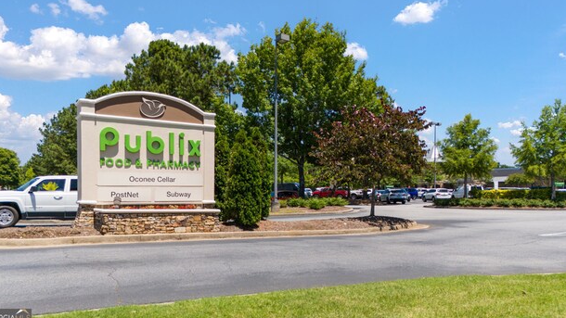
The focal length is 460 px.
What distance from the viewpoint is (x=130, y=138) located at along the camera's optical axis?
1420cm

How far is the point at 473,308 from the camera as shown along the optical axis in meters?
5.91

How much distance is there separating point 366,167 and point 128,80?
2217 cm

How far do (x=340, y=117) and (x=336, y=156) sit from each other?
16469 mm

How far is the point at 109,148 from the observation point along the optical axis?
1392 centimetres

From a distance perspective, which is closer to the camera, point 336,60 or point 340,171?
point 340,171

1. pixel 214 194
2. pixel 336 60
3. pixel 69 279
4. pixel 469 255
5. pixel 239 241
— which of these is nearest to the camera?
pixel 69 279

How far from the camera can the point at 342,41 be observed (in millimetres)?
34475

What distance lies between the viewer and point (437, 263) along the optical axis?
32.6 ft

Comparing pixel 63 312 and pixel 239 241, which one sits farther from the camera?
pixel 239 241

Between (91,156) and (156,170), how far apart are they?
6.48 feet

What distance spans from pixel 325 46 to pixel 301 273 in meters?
27.3

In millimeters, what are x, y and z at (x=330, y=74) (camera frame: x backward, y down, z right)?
(-33561, -6149, 3477)

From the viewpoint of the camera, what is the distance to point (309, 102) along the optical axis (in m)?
33.1

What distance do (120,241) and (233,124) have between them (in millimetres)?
21126

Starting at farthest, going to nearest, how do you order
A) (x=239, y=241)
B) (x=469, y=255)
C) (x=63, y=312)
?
1. (x=239, y=241)
2. (x=469, y=255)
3. (x=63, y=312)

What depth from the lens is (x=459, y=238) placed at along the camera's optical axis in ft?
48.5

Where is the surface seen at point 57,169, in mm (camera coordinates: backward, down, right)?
(-47052, 1043, -23092)

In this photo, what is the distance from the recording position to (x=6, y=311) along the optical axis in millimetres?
5663

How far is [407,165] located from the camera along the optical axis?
1811 centimetres

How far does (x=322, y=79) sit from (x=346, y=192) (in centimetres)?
1986

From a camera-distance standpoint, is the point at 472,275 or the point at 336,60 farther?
the point at 336,60

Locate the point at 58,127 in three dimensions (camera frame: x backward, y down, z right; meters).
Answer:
(-53.92, -3.72, -26.36)
